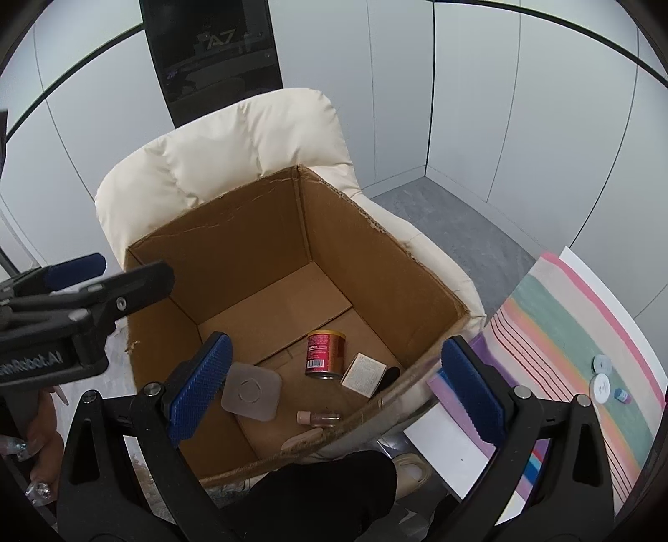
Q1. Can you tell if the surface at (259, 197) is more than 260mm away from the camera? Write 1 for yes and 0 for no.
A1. 1

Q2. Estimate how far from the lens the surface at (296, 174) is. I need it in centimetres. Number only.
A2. 34.9

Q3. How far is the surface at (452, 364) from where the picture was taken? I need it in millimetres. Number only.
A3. 97

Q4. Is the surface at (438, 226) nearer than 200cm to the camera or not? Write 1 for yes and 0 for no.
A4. 1

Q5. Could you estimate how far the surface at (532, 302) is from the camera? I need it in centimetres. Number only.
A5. 35.4

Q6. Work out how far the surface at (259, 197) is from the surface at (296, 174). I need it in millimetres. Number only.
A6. 62

